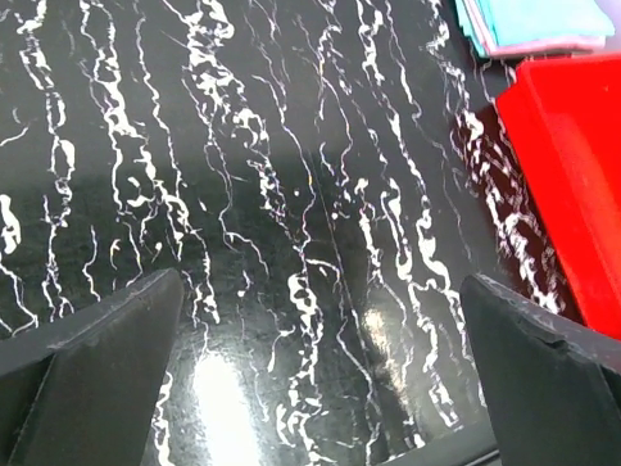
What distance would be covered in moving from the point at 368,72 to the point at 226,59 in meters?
0.182

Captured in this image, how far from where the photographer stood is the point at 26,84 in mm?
476

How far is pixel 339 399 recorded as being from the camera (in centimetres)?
49.6

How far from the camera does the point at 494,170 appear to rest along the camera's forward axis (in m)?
0.656

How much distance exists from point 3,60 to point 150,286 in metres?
0.463

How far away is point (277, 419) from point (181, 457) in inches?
3.54

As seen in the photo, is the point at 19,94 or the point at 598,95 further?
the point at 598,95

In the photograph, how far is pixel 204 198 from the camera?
0.506m

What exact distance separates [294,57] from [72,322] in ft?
1.782

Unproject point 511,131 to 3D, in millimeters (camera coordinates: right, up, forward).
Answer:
(276, 139, 672)

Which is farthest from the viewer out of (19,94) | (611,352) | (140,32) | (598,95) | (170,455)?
(598,95)

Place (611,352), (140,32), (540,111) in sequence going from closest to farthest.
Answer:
(611,352) → (140,32) → (540,111)

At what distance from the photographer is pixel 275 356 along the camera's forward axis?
0.486 metres

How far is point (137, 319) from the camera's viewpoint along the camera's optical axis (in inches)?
4.65

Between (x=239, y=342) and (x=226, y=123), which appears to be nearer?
(x=239, y=342)

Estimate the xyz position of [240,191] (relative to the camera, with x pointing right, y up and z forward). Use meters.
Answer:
(-0.072, 0.043, 0.521)

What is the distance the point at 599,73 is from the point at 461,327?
45.9 centimetres

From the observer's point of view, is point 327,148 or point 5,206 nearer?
point 5,206

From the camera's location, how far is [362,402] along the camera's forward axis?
19.84 inches

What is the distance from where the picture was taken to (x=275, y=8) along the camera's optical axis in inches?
23.78

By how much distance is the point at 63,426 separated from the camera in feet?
0.285

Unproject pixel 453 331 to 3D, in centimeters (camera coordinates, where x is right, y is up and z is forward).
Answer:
(16.2, -11.2, 56.4)

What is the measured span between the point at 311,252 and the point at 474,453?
0.279 metres
